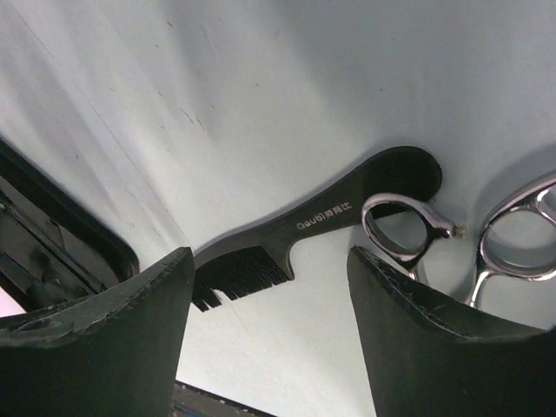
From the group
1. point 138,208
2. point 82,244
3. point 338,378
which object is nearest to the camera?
point 338,378

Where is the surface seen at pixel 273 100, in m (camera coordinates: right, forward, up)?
(-0.002, 0.132, 0.038)

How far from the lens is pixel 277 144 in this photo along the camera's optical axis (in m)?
0.142

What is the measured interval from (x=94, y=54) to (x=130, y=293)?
136mm

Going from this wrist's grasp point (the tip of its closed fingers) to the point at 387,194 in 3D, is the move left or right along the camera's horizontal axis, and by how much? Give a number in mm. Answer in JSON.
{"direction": "right", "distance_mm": 39}

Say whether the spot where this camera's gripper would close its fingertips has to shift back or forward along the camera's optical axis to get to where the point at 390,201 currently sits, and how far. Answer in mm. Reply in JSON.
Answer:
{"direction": "back", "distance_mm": 25}

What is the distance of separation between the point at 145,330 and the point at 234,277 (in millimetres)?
123

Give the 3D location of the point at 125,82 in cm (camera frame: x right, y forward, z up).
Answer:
(-7.2, 17.5, 5.9)

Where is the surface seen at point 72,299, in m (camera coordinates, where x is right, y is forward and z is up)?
(-0.222, 0.398, -0.098)

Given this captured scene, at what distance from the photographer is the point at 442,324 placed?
0.074m

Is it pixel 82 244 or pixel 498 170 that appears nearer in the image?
pixel 498 170

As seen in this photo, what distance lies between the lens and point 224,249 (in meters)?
0.203

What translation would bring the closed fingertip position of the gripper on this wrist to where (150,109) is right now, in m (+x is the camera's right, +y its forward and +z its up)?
(-0.057, 0.026, 0.064)

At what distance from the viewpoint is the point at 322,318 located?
7.43 inches

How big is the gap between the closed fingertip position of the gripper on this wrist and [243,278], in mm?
65

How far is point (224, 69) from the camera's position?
0.448 ft

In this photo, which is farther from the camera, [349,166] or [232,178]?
[232,178]

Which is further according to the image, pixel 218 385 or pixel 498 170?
pixel 218 385

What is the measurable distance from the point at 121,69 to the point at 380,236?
13.7cm

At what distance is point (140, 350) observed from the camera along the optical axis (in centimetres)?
8.8

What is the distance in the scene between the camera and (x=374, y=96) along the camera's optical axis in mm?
110

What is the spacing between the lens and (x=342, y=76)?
113 mm

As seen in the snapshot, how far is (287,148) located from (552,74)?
0.081 m

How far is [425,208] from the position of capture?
0.119 meters

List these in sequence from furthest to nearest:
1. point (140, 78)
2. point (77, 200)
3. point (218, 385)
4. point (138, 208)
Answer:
point (218, 385) → point (77, 200) → point (138, 208) → point (140, 78)

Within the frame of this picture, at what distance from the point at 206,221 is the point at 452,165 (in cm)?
13.0

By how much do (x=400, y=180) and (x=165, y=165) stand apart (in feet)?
0.405
